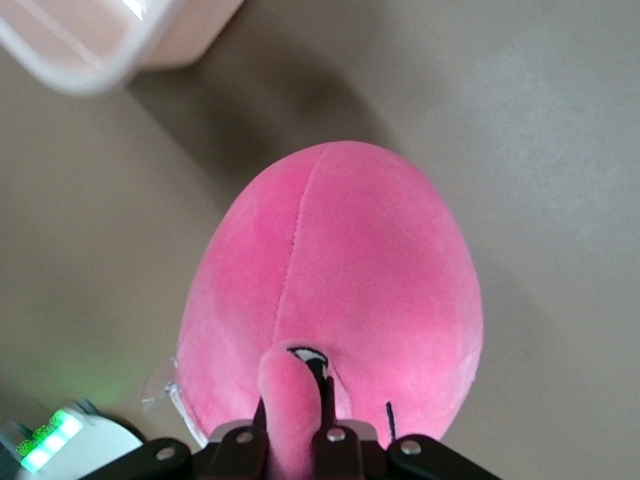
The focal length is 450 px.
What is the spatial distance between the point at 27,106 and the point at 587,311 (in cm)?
61.9

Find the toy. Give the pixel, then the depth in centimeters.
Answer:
(338,258), 17.3 centimeters

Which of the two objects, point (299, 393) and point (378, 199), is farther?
point (378, 199)

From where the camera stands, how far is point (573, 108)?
1.167 feet

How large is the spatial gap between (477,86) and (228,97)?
0.751 ft

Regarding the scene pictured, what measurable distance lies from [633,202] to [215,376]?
1.213 feet

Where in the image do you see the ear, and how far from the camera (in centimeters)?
[286,391], 12.2 centimeters

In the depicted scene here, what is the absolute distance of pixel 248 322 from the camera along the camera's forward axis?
16.7 centimetres

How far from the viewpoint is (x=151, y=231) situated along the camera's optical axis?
50.6cm

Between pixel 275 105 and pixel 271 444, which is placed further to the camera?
pixel 275 105

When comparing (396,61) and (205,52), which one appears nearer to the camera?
(396,61)

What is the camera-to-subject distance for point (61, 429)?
0.627 m

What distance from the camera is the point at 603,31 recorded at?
13.15 inches

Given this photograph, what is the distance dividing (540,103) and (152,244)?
16.49 inches

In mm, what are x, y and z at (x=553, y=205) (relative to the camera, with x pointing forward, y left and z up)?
(384, -204, 30)

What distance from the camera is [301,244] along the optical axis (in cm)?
17.3

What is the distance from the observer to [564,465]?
461mm

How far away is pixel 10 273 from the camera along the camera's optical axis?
0.586 meters

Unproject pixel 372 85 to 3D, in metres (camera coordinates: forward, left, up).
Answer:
(0.392, -0.047, 0.137)
